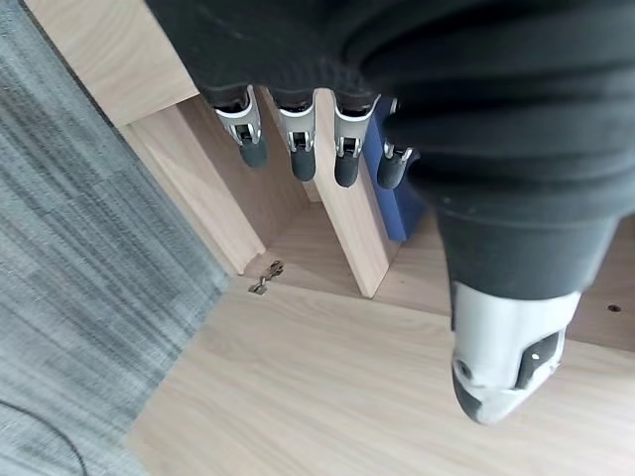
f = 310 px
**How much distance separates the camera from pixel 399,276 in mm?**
617

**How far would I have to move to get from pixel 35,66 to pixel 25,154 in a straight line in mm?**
148

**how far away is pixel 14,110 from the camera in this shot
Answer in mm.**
504

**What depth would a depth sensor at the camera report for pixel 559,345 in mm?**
80

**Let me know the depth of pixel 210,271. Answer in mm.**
825

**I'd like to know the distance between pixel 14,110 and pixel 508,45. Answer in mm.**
734

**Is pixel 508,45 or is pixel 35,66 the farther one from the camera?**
pixel 35,66

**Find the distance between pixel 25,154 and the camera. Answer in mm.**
521

